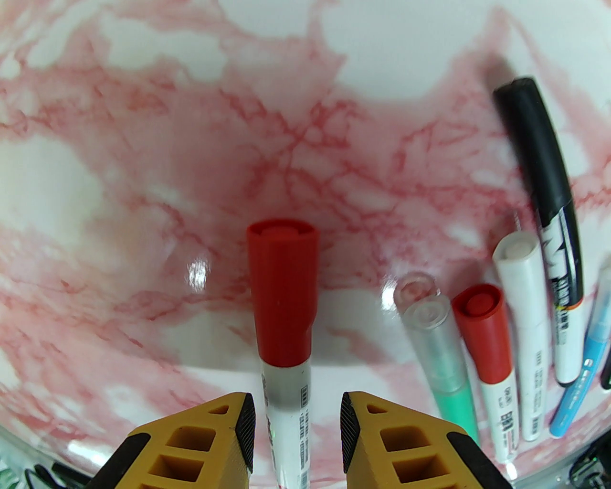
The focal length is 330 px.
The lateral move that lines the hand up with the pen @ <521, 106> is 0.065 meters right.
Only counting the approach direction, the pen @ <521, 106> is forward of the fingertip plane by 0.009 meters.
